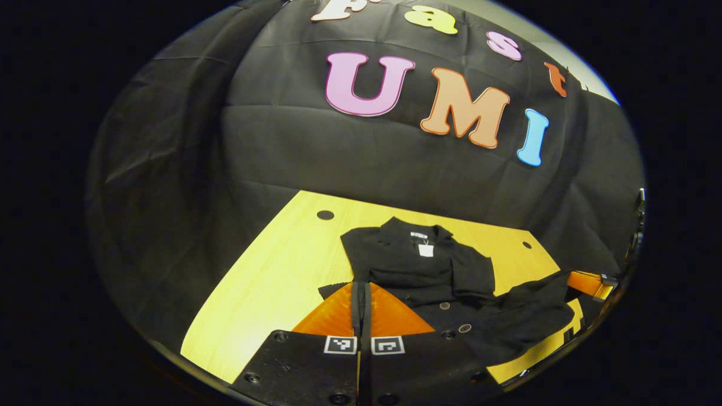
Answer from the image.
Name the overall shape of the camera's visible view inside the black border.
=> Roughly circular
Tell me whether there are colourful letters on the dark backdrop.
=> Yes, there are
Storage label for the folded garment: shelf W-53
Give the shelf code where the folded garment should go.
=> W-53
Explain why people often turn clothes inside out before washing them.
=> It helps protect the outer surface from fading and wear.
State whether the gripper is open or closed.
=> The gripper looks closed, with its two fingers nearly together.
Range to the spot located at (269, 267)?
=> Approx. 31.8 centimeters
